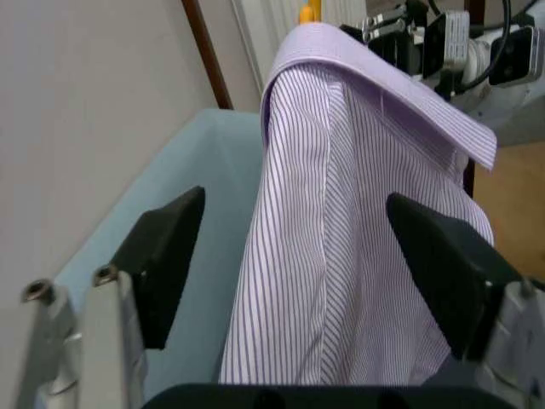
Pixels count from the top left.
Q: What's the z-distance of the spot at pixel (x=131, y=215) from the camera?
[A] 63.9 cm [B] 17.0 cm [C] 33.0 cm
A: A
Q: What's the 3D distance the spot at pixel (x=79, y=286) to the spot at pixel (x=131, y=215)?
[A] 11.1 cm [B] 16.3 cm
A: B
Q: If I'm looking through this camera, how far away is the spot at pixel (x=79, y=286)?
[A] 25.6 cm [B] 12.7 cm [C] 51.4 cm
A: C
